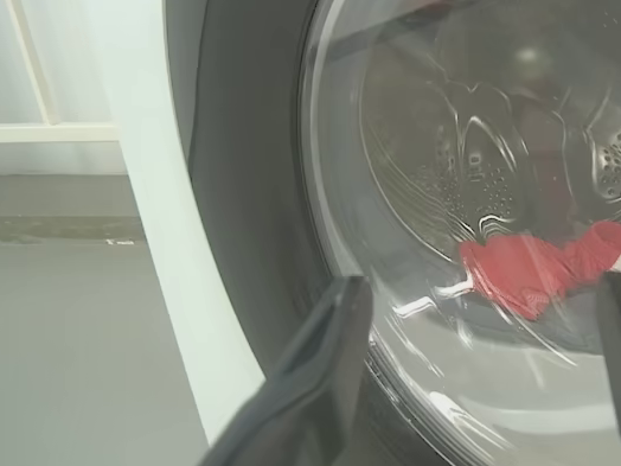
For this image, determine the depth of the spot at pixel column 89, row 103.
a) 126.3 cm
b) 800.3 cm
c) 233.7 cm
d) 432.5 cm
a) 126.3 cm
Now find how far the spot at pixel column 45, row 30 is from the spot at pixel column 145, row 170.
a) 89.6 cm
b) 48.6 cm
a) 89.6 cm
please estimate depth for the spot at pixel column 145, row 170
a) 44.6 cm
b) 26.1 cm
a) 44.6 cm
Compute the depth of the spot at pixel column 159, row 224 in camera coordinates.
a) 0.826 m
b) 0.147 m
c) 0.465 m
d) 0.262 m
c) 0.465 m
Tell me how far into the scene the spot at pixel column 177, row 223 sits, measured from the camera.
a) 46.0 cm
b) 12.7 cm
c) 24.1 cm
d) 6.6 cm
a) 46.0 cm
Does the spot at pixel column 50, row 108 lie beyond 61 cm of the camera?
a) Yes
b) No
a) Yes
